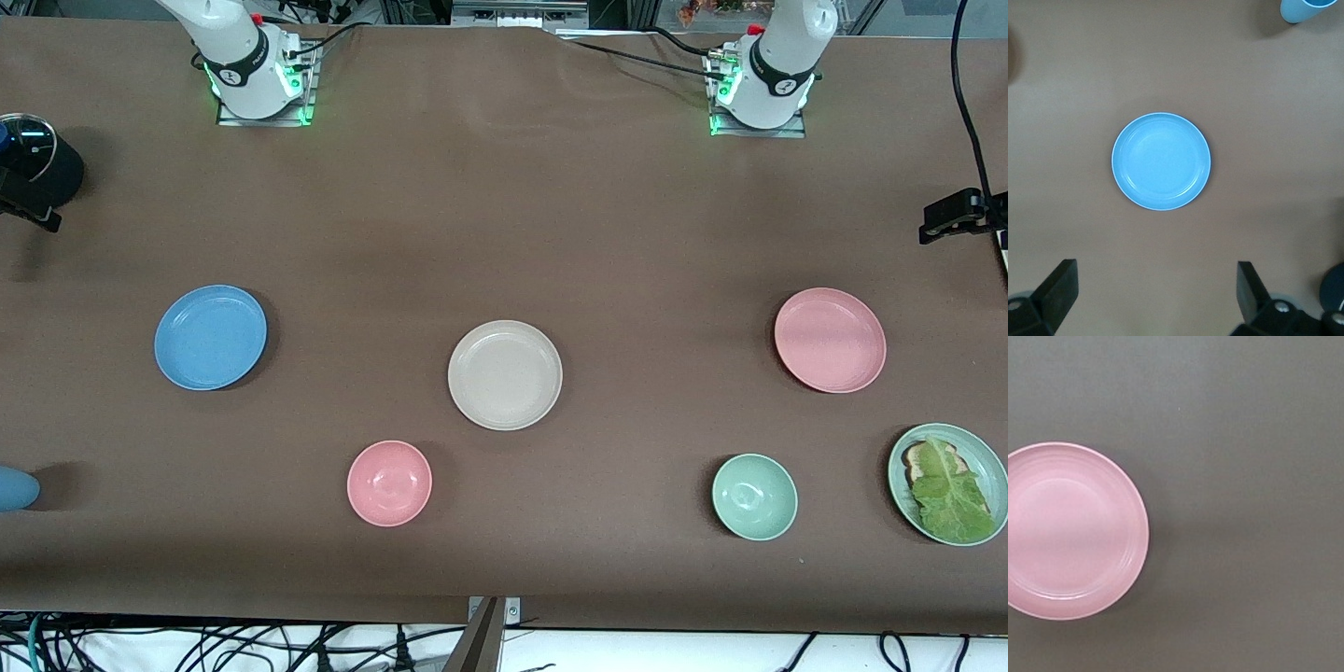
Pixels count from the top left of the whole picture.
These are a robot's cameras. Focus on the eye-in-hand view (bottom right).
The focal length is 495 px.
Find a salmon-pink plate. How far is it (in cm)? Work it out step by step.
Pixel: (1058, 532)
Edge pixels: (1058, 443), (1058, 620)
Size in the image = 620 - 443 = 177 px
Physical size: about 19.6 cm
Distance from the camera = focal length * physical size / size in the image = 495 * 19.6 / 177 = 54.8 cm
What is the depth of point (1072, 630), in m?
0.59
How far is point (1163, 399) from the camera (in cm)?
52.2
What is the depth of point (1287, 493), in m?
0.55
